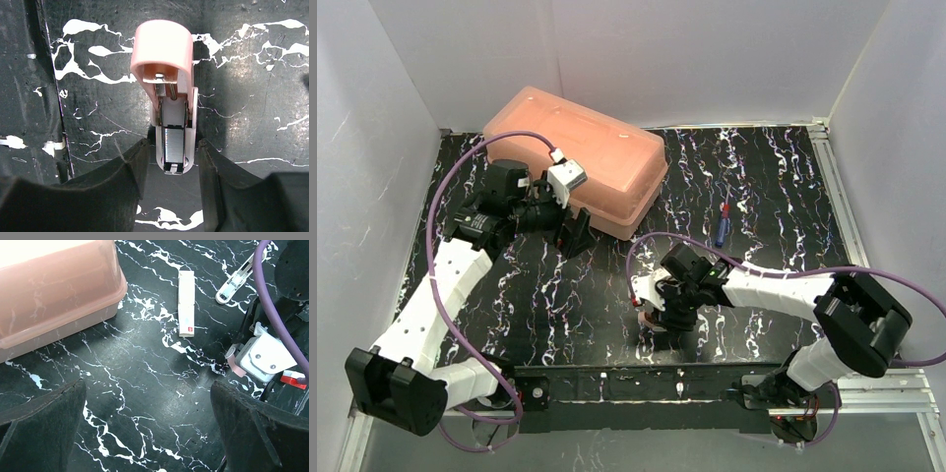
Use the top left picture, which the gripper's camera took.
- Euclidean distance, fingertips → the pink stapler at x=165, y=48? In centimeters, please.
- ~9.1 centimeters
